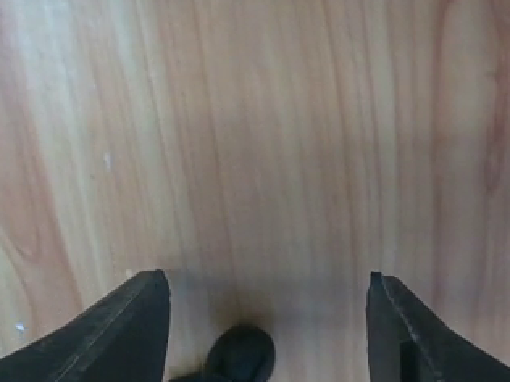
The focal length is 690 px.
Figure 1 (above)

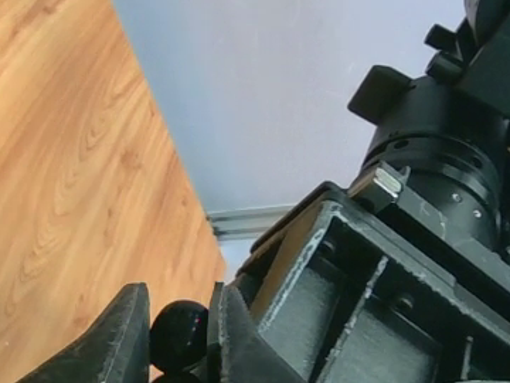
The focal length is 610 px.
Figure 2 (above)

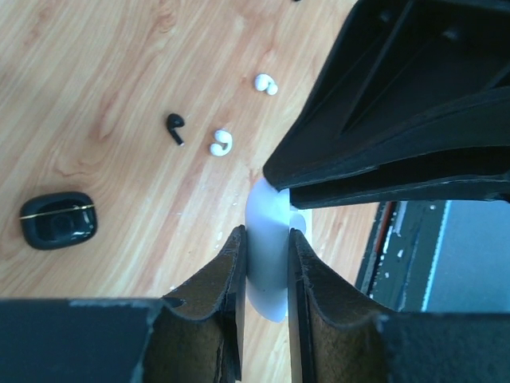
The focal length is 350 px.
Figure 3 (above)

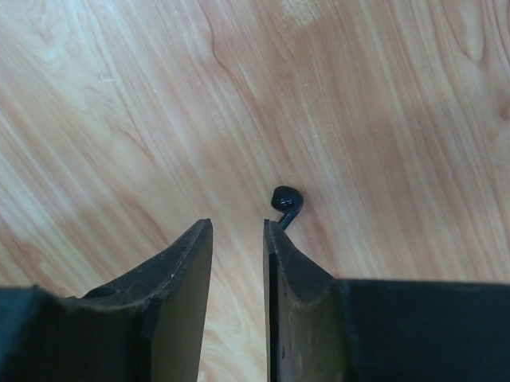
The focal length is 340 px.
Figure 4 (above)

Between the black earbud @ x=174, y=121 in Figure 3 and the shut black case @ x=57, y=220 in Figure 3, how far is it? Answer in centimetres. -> 13.5
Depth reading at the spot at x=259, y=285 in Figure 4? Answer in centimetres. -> 22.5
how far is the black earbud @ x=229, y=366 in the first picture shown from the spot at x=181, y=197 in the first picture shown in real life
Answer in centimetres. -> 4.2
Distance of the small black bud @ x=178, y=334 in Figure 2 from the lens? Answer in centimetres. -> 13.2
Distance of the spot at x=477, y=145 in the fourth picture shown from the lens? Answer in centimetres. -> 18.2
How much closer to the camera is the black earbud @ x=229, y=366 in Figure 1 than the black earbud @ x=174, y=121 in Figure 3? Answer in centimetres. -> 18.2
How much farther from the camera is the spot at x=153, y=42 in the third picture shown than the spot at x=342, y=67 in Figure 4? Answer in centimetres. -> 17.4
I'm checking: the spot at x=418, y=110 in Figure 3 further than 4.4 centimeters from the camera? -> yep
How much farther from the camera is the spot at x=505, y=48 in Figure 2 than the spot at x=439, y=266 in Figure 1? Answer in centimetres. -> 6.8
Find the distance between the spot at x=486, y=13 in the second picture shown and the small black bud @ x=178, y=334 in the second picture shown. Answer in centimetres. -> 16.2
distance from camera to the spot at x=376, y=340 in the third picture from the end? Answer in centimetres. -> 18.1
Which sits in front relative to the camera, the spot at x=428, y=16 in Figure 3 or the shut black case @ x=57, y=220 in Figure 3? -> spot at x=428, y=16 in Figure 3
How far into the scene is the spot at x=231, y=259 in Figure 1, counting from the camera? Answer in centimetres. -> 15.4
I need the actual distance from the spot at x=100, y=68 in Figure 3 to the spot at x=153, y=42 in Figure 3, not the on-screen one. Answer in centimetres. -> 5.9
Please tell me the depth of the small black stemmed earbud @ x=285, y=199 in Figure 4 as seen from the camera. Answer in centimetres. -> 19.3
